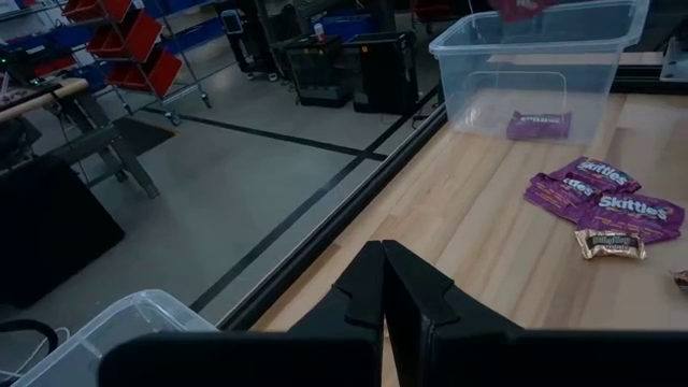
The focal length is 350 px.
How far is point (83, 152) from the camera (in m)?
2.09
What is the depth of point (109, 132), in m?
2.18
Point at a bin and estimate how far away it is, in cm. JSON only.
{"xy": [531, 66], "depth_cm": 45.3}
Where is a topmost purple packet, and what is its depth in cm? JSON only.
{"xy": [586, 170], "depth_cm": 42.8}
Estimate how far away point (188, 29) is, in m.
4.55
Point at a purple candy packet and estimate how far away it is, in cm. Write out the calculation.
Location: (564, 197)
Opposite edges: (531, 179), (587, 207)
Span in pixels = sqrt((587 - 531)^2 + (207 - 179)^2) = 63 px
True span ≈ 7.0 cm
Distance = focal length * true span / span in pixels = 350 * 7.0 / 63 = 38.9 cm
